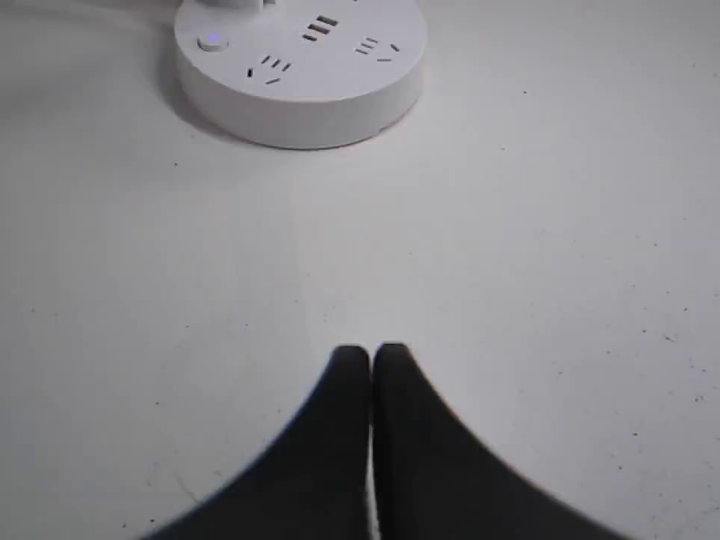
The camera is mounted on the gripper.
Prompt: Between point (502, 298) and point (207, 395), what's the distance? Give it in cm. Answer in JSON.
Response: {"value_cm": 13.8}

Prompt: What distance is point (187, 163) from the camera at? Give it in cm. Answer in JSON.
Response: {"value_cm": 35.4}

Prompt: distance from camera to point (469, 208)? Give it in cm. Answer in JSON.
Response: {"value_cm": 34.7}

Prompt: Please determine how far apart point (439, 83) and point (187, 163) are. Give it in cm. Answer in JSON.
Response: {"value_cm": 16.1}

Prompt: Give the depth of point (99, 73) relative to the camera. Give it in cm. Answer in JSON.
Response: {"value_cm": 39.5}

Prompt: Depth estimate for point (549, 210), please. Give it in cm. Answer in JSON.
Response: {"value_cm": 35.0}

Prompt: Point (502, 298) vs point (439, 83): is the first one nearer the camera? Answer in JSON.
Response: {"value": true}

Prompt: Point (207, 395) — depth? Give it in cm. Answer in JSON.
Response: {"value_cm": 27.5}

